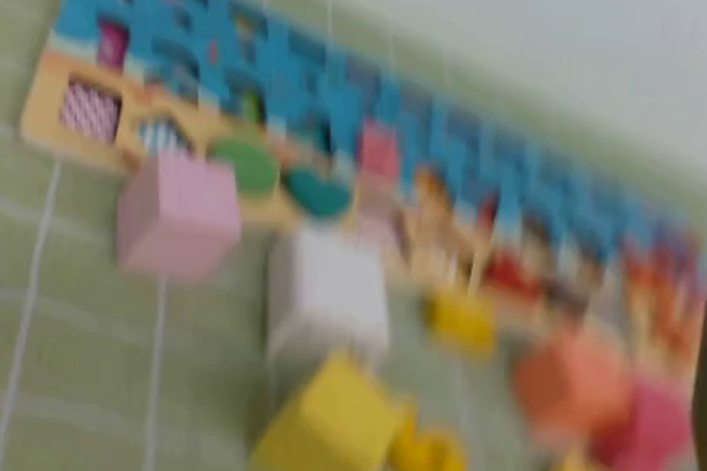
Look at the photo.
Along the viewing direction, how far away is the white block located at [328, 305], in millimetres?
Approx. 397 mm
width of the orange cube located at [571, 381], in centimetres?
Approx. 5.4 cm
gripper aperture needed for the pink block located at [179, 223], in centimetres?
Approx. 4.7 cm
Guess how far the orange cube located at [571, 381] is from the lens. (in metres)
Approx. 0.425 m
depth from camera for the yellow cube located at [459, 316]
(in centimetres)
Approx. 45.8 cm
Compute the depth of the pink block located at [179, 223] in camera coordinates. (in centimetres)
Approx. 36.8 cm
